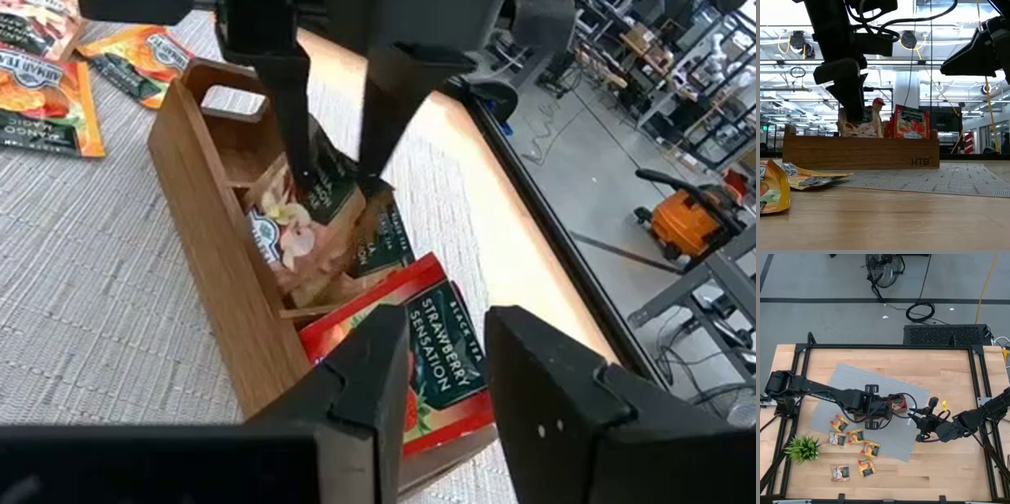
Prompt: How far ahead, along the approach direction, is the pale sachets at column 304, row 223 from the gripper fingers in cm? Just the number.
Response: 13.4

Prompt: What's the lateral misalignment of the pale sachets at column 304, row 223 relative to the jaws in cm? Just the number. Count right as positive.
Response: -5.4

